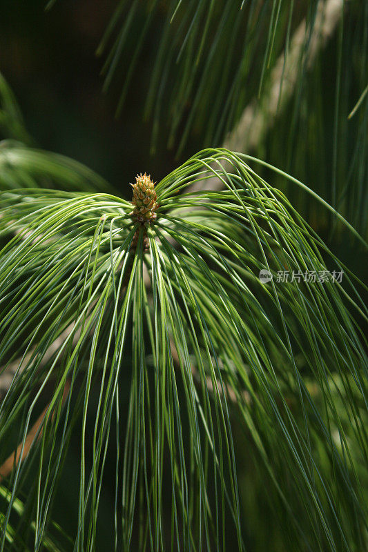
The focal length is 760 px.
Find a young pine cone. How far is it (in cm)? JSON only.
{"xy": [143, 199], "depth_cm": 39.4}
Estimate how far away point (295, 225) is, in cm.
35.8
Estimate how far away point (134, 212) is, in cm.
39.9
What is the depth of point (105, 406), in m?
0.334
